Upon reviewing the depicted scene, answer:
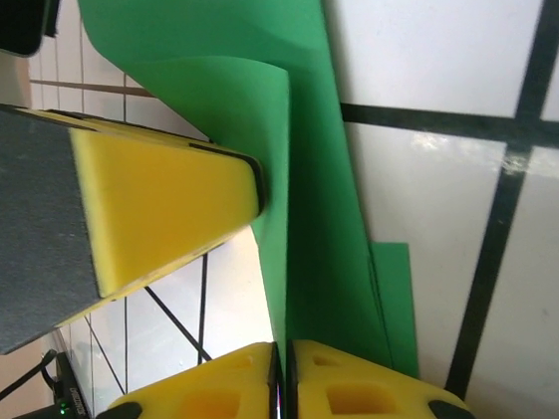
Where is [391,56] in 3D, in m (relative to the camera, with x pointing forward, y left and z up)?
(0.080, -0.022, 0.031)

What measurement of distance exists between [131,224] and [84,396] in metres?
0.411

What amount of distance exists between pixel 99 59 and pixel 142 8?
3.90 inches

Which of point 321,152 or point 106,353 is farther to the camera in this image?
point 106,353

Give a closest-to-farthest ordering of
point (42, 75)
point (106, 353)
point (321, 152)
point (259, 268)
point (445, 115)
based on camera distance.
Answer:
point (445, 115) < point (321, 152) < point (259, 268) < point (106, 353) < point (42, 75)

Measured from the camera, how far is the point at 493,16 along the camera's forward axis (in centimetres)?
6.4

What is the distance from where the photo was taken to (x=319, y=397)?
6.5 cm

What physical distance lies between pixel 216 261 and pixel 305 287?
0.173ft

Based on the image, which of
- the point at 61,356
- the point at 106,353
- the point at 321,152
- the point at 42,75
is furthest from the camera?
the point at 61,356

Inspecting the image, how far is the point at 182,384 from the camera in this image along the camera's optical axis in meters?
0.070

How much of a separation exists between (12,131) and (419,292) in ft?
0.297

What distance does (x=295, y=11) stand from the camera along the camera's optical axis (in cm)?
9.5

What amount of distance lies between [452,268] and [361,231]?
21 mm

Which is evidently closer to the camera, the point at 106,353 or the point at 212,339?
the point at 212,339

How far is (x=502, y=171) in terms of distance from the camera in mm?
65

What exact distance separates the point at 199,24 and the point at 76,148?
7.5 centimetres

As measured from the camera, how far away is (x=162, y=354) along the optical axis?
7.83 inches

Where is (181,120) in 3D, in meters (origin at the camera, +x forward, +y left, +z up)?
(0.158, 0.039, 0.035)

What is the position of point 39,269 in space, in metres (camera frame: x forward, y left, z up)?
(0.085, 0.053, -0.013)

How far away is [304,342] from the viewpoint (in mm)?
86

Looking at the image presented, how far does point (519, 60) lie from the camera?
6.1 cm

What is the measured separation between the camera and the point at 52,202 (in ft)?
0.267
